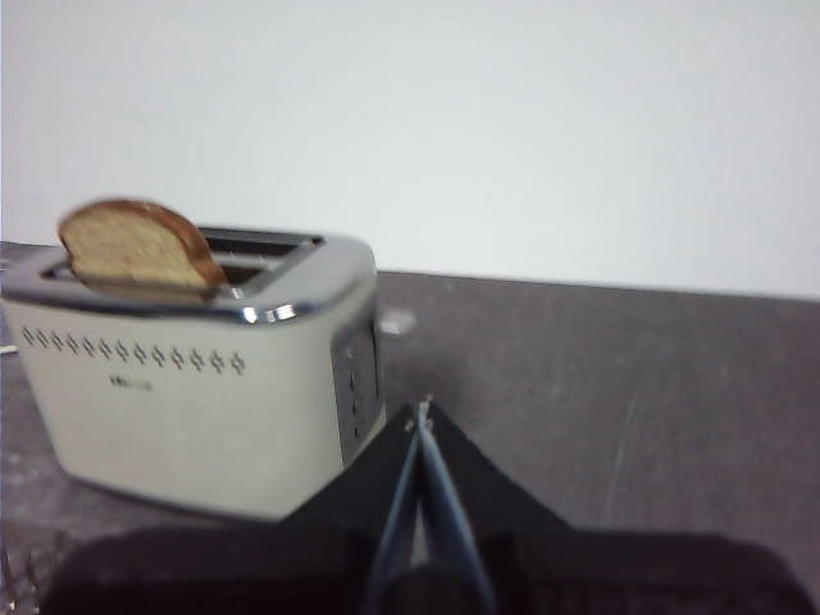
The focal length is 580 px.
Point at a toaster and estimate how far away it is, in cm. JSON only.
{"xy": [228, 397], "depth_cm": 36.3}
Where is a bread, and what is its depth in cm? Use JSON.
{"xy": [121, 242], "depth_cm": 37.4}
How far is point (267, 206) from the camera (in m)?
0.88
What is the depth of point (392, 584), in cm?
9.1
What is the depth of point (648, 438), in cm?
50.6
